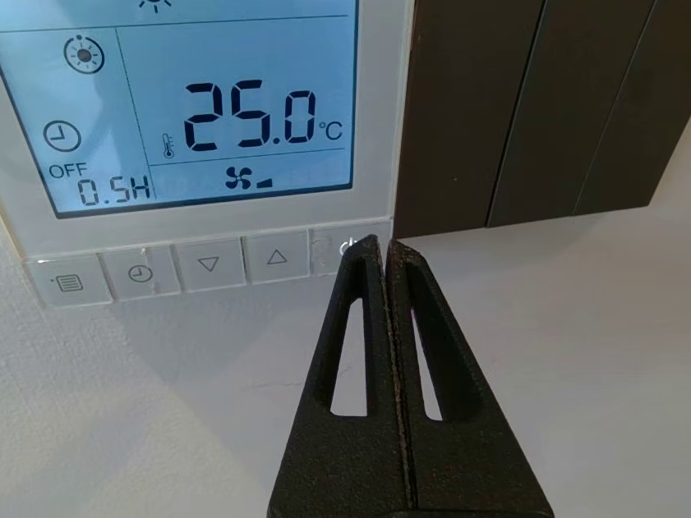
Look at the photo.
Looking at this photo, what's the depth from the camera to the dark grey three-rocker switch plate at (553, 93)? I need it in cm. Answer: 12.3cm
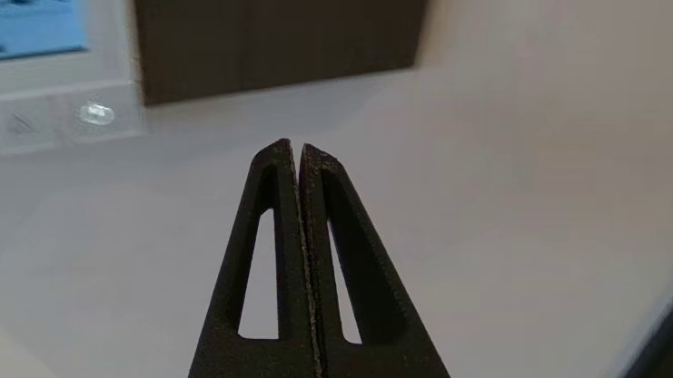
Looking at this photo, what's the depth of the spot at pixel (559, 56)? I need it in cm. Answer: 20.7cm
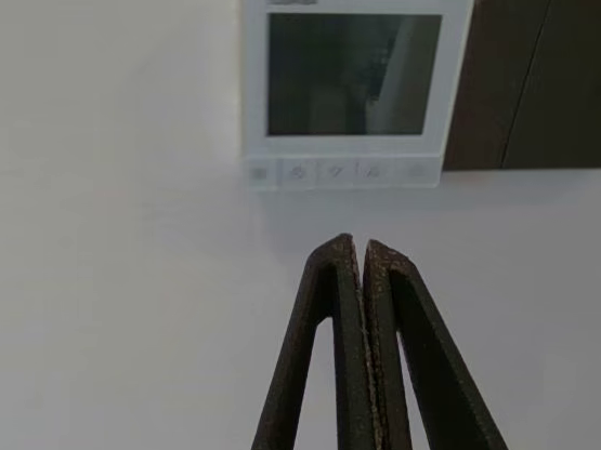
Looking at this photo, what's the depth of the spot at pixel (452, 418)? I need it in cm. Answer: 9.6cm
